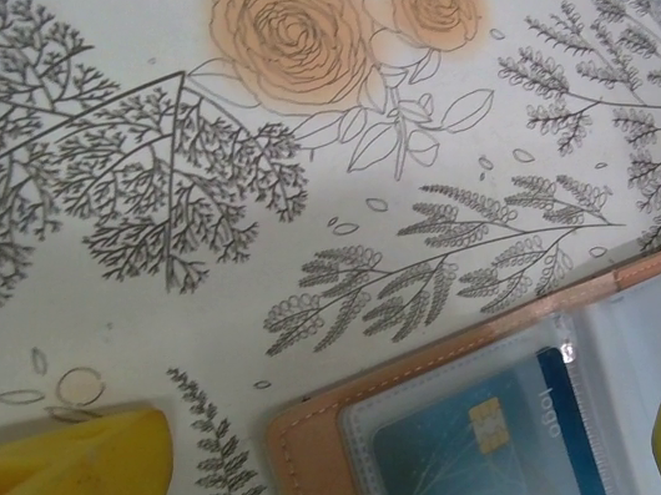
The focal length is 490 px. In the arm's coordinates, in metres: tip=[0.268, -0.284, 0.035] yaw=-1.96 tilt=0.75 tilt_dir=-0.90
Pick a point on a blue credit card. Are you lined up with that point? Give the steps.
Blue credit card: at (498, 460)
Going straight down, the gripper lands at: (382, 415)
Error right in the picture: about 0.029 m
Error up in the picture: about -0.012 m
Picture right, in the arm's axes = (cos(yaw), sin(yaw)) = (cos(-1.96), sin(-1.96)) = (-0.379, -0.925)
Picture up, in the arm's axes = (-sin(yaw), cos(yaw)) = (0.925, -0.379)
Move = error right * picture right + error up * picture up = 0.029 * (-0.379, -0.925) + (-0.012) * (0.925, -0.379) = (-0.022, -0.022) m
Target = tip + move = (0.268, -0.284) + (-0.022, -0.022) = (0.246, -0.306) m
Length of the move = sqrt((-0.022)^2 + (-0.022)^2) = 0.031 m
Lined up (within 0.02 m)? 0.031 >= 0.02, so no
